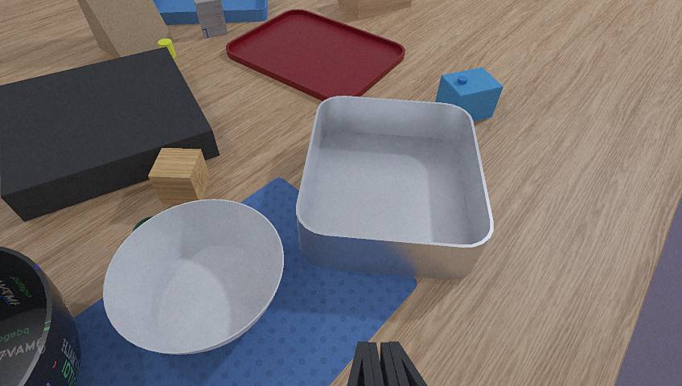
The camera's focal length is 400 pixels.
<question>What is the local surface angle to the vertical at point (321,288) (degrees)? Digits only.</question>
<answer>90</answer>
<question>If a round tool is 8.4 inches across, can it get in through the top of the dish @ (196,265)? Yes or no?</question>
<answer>no</answer>
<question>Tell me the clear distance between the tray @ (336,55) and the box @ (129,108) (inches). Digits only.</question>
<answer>3.4</answer>
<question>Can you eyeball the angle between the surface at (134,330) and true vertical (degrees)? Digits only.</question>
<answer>22</answer>
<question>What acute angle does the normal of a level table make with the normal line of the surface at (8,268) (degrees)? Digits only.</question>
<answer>82</answer>
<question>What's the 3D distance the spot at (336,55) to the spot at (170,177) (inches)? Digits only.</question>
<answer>14.2</answer>
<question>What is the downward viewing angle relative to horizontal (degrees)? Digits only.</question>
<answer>49</answer>
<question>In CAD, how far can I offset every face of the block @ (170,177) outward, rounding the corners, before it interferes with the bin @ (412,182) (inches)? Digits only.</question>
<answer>4.6</answer>
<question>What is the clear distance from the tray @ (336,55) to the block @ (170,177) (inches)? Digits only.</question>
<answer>7.8</answer>
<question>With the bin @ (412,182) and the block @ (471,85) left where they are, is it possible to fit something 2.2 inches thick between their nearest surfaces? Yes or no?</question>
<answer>no</answer>
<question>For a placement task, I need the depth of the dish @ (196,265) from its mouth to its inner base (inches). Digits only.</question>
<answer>1.9</answer>
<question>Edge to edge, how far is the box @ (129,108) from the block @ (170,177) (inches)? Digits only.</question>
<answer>0.2</answer>
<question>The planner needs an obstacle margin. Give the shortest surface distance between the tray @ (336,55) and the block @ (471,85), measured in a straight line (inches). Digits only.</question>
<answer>3.8</answer>
